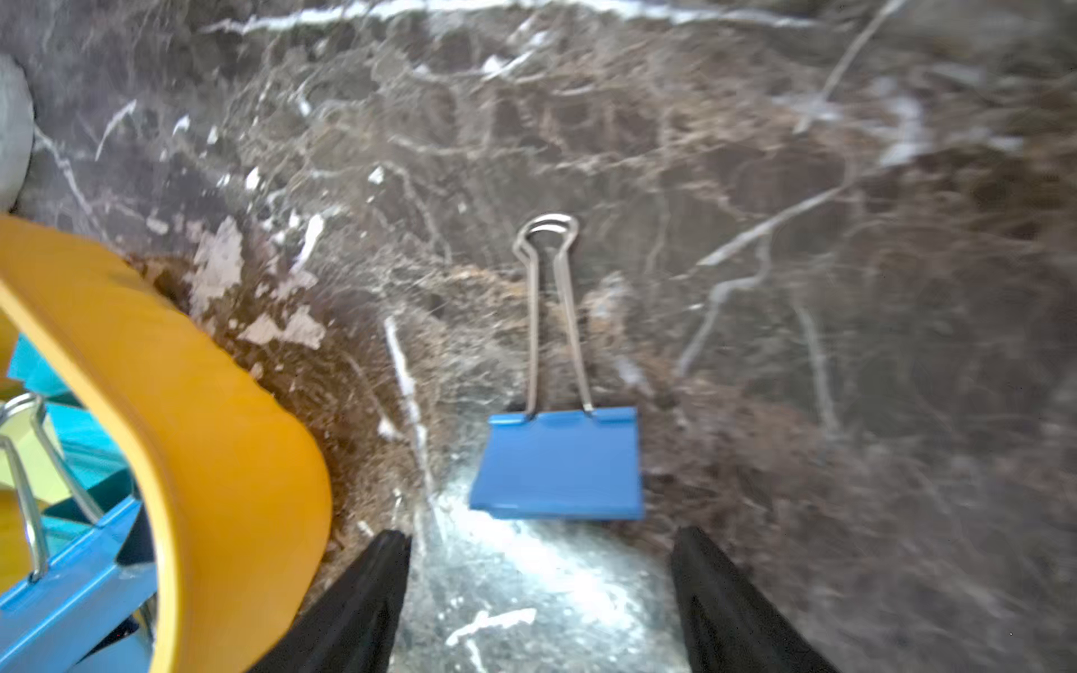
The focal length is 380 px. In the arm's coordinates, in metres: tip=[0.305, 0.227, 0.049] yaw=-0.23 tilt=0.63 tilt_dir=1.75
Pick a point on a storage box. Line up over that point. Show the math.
Storage box: at (233, 442)
Going straight down, the gripper lands at: (566, 505)
Offset right in the picture ≈ -0.101 m
Offset up in the picture ≈ 0.020 m
Picture right, in the arm's axes = (cos(yaw), sin(yaw)) = (cos(-0.23), sin(-0.23)) = (0.974, -0.228)
Picture up, in the arm's axes = (-sin(yaw), cos(yaw)) = (0.228, 0.974)
Move = offset right × picture right + offset up × picture up = -0.101 × (0.974, -0.228) + 0.020 × (0.228, 0.974) = (-0.094, 0.043) m
Target = tip + move = (0.305, 0.227) + (-0.094, 0.043) = (0.211, 0.270) m
Length of the move = √((-0.094)² + 0.043²) = 0.103 m
Lined up already (within 0.02 m)? 0.103 ≥ 0.02, so no
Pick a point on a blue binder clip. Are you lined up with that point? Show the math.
Blue binder clip: at (557, 464)
Going straight down, the gripper lands at: (566, 505)
Offset right in the picture ≈ 0.001 m
Offset up in the picture ≈ 0.017 m
Picture right, in the arm's axes = (cos(yaw), sin(yaw)) = (cos(-0.23), sin(-0.23)) = (0.974, -0.228)
Picture up, in the arm's axes = (-sin(yaw), cos(yaw)) = (0.228, 0.974)
Move = offset right × picture right + offset up × picture up = 0.001 × (0.974, -0.228) + 0.017 × (0.228, 0.974) = (0.005, 0.016) m
Target = tip + move = (0.305, 0.227) + (0.005, 0.016) = (0.310, 0.243) m
Length of the move = √(0.005² + 0.016²) = 0.017 m
Lined up (within 0.02 m)? 0.017 < 0.02, so yes
